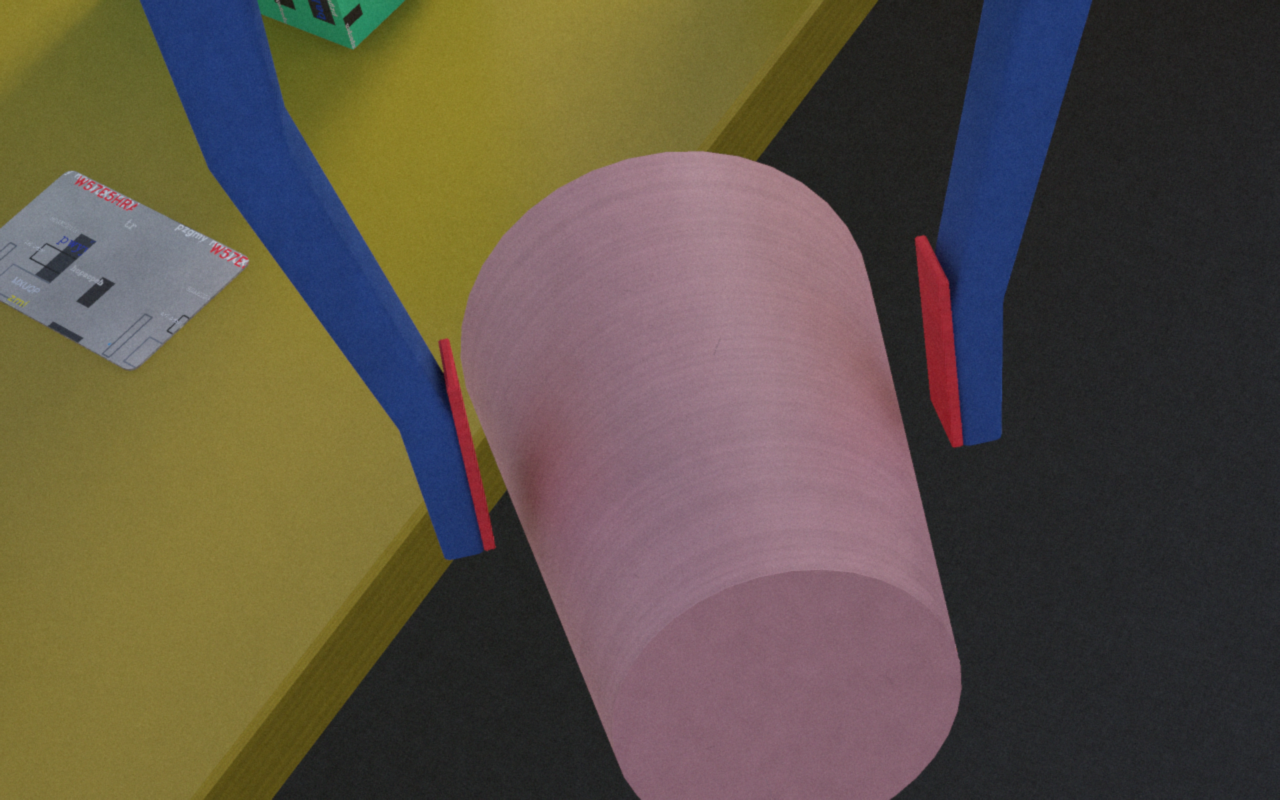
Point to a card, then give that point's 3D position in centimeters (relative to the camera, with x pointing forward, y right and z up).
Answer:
(109, 269), at (79.9, -16.7, 4.1)

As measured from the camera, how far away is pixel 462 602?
1.55m

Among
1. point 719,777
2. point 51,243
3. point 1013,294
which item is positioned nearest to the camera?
point 719,777

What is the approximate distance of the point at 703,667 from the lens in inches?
13.91

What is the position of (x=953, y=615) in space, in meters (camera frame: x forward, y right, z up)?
(1.482, 0.183, -0.126)

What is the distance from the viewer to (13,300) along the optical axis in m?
0.80

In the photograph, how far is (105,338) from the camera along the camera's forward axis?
77.9cm

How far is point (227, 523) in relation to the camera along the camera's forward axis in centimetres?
72.2

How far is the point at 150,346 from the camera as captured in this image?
773 millimetres

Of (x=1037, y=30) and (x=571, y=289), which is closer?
(x=1037, y=30)

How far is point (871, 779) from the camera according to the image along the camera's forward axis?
37.1 centimetres

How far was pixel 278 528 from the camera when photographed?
2.353ft

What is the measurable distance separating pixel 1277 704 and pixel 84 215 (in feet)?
2.70

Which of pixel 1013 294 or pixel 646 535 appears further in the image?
pixel 1013 294

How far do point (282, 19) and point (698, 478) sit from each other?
539 millimetres

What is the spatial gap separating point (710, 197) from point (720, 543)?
79mm

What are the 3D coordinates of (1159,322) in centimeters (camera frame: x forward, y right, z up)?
(160.5, 32.8, 4.9)

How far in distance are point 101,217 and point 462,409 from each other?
0.47 metres
